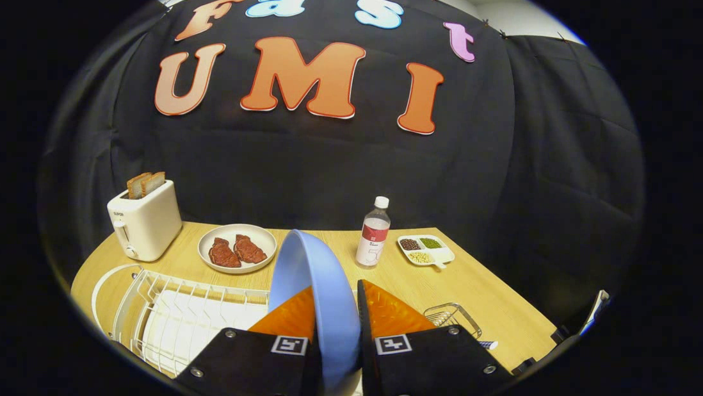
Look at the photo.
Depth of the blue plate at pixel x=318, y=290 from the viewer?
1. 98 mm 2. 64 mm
1

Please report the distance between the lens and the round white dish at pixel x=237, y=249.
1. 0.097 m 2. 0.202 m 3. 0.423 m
3

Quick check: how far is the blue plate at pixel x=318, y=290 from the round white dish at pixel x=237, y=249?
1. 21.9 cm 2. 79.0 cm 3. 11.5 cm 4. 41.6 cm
4

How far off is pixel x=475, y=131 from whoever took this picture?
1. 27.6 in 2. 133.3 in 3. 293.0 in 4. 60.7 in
1

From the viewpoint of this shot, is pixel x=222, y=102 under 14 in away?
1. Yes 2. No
2

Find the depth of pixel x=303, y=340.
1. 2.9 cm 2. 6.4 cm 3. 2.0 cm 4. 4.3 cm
2

